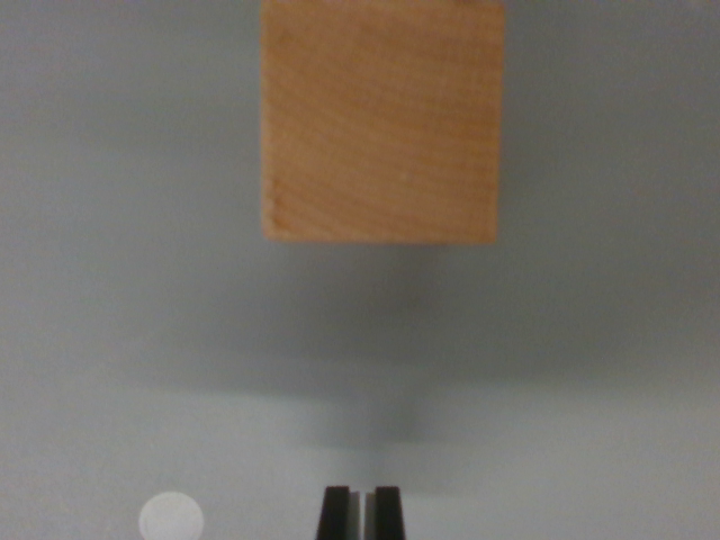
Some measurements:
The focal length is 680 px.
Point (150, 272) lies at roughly 16.6 centimeters from the camera.
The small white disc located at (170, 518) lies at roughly 17.0 centimeters from the camera.
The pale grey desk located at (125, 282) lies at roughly 16.6 centimeters from the camera.
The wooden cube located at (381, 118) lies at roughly 12.4 centimeters from the camera.
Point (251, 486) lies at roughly 17.1 centimeters from the camera.
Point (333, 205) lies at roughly 12.5 centimeters from the camera.
